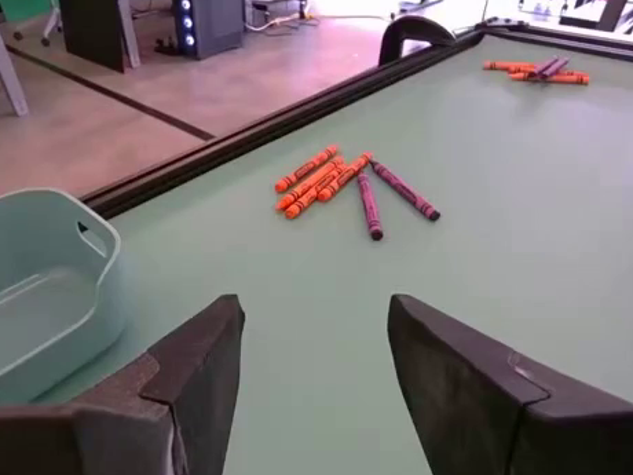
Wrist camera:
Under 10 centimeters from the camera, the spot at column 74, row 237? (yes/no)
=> No
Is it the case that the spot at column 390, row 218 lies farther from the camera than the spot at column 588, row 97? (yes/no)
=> No
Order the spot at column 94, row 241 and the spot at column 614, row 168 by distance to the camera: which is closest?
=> spot at column 94, row 241
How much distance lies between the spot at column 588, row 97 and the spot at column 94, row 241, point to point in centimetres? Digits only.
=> 54.7
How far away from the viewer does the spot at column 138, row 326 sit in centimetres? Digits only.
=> 25.3
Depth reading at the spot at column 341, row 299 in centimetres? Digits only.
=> 27.9
